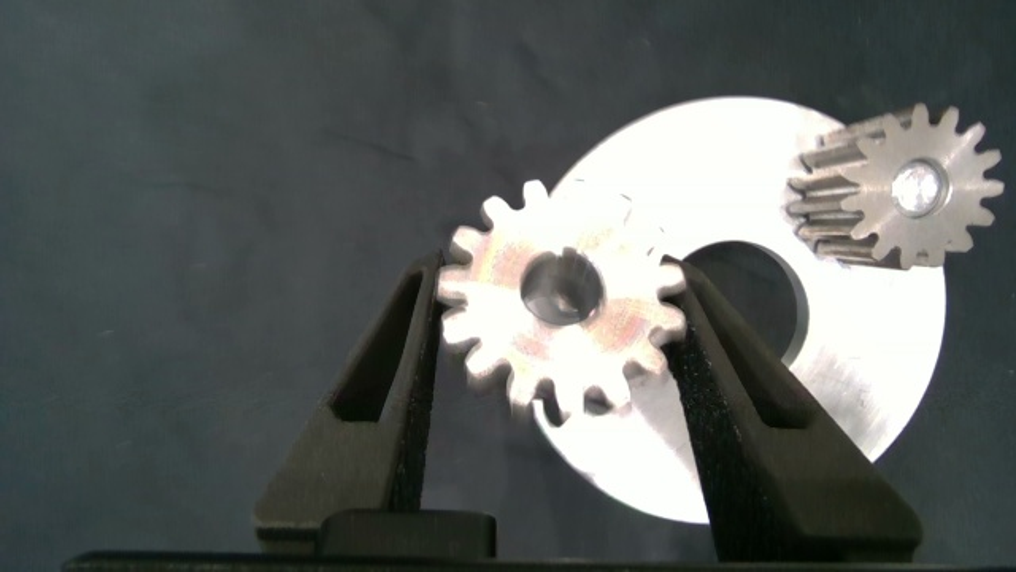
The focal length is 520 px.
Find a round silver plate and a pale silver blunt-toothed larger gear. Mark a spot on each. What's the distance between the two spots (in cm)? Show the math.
Round silver plate: at (700, 161), depth ~ 14.1 cm
Pale silver blunt-toothed larger gear: at (559, 318), depth ~ 10.5 cm
Gap in the image plane ~ 5.9 cm
Depth gap = 14.1 - 10.5 = 3.6 cm
Straight-line distance = sqrt(gap in the image plane**2 + depth gap**2) = sqrt(5.9**2 + 3.6**2) = 6.9 cm
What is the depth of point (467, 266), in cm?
10.1
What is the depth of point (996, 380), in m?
0.173
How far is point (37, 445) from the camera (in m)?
0.174
